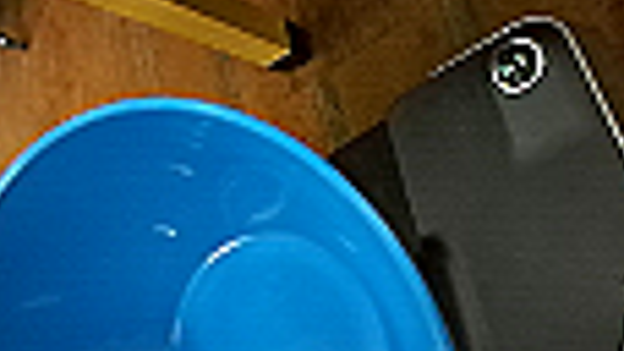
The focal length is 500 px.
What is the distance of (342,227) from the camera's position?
15.2 cm

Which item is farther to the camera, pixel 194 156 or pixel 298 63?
pixel 298 63

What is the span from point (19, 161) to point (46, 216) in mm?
20

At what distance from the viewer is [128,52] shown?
1701 mm

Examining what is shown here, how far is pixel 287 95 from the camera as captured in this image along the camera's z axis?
114.5cm

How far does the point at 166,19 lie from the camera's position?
0.875 m

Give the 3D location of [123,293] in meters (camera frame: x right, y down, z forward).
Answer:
(-0.073, 0.046, 0.199)

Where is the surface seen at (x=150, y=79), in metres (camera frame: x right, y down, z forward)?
(-0.487, -0.291, 1.595)

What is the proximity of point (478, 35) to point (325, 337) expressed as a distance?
785 mm

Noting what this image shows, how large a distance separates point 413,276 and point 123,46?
1.787 meters

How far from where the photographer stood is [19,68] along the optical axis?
2436 millimetres

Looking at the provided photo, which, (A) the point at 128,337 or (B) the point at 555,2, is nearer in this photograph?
(A) the point at 128,337

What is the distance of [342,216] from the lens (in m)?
0.145

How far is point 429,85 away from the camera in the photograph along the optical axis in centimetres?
58.1

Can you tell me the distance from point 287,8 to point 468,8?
456mm

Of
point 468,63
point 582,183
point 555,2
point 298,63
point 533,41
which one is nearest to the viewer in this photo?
point 582,183

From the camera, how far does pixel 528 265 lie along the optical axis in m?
0.458

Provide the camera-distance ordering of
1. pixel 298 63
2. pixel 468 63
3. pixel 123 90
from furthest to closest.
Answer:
pixel 123 90 → pixel 298 63 → pixel 468 63

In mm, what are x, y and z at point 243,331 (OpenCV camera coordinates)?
(-25, 58, 185)

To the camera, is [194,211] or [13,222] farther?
[194,211]

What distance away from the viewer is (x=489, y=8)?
82.6cm

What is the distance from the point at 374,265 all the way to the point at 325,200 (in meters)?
0.025

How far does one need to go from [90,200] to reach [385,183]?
0.494 meters
